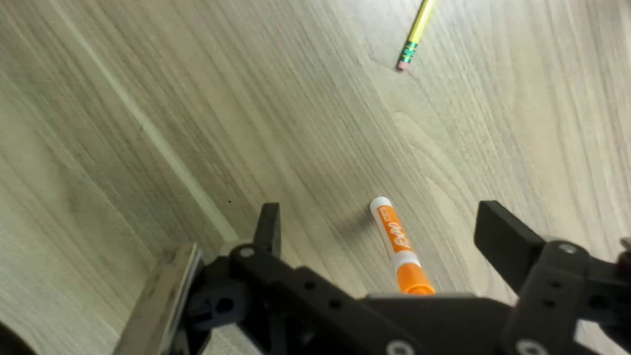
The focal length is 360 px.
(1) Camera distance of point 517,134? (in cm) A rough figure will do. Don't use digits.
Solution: twenty-nine centimetres
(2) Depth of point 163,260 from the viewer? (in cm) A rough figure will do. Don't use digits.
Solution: eleven centimetres
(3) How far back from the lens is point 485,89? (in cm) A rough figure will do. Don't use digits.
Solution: twenty-eight centimetres
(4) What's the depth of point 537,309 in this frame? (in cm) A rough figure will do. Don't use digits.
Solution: eight centimetres
